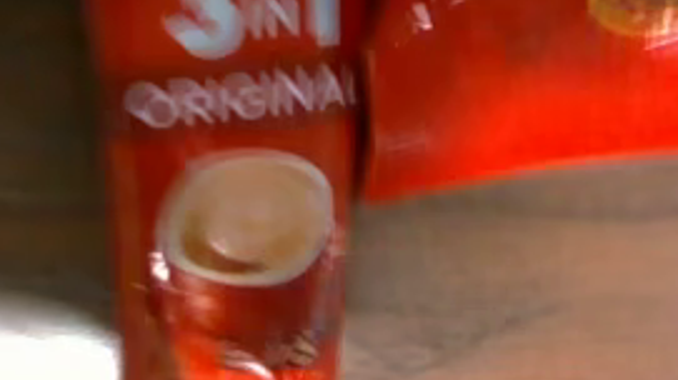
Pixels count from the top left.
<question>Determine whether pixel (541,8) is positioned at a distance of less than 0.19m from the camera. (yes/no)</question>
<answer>Yes.</answer>
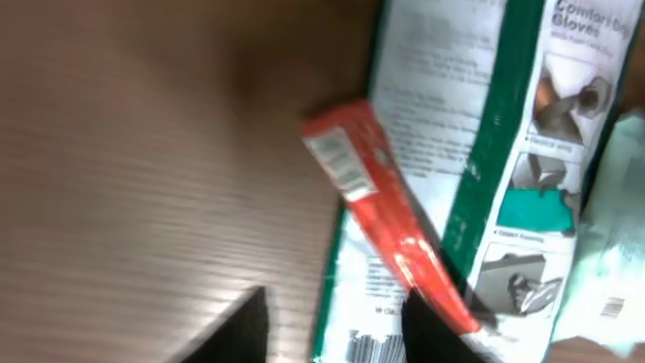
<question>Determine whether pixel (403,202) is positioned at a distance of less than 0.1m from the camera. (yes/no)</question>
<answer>No.</answer>
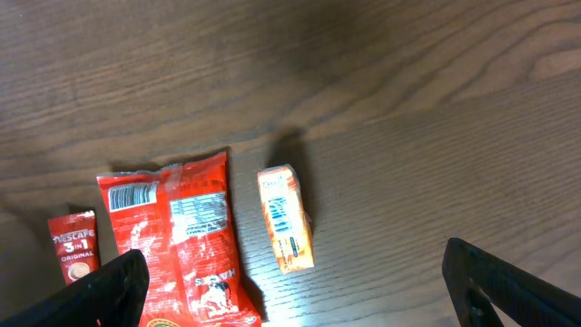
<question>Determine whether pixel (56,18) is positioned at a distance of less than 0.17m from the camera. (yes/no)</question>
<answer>No.</answer>
